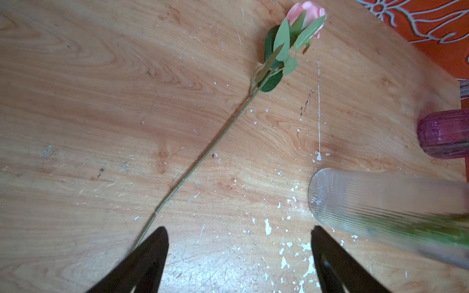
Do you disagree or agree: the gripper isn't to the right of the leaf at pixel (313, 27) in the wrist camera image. agree
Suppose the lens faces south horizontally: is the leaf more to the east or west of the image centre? west
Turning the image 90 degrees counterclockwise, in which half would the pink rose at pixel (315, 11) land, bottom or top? top
